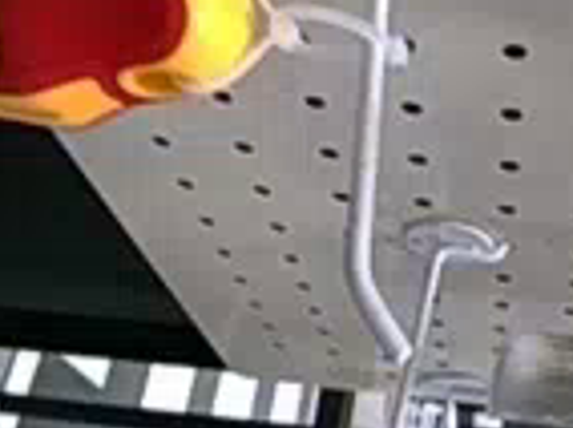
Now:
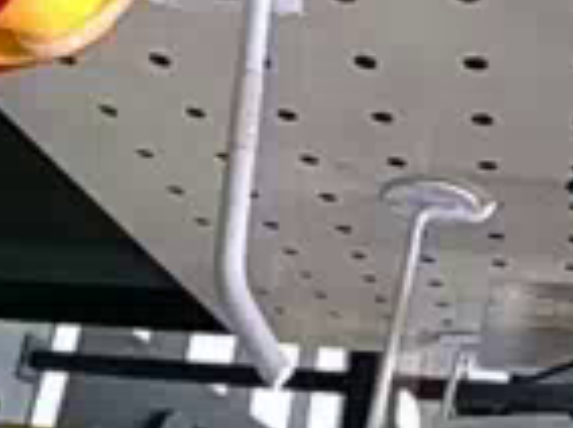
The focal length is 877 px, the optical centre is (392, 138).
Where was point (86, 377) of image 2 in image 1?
[38, 421]
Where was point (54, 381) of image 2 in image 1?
[3, 424]
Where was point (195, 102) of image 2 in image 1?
[245, 138]
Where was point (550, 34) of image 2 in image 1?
out of view
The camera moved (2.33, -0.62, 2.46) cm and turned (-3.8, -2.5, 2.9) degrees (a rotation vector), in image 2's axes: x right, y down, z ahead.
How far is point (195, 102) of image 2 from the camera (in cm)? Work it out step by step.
In image 1: (245, 138)
Lens distortion: small
Corrected for the turn = (245, 138) rotated by (3.8, 2.5, -2.9) degrees = (283, 86)
Disparity in x = 283 - 195 = 88 px
Pixels from centre = 283 - 392 = -109 px
Depth = (focal length · move right - pixels from centre · move ahead) / disparity = (877 · 2.33 - (-109) · 2.46) / 88 = (2043.41 - (-268.14)) / 88 = 2311.55 / 88 = 26.3 cm
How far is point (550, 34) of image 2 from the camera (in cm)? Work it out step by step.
In image 1: out of view, so can't triangulate
Depth by eye ≈ 21.2 cm
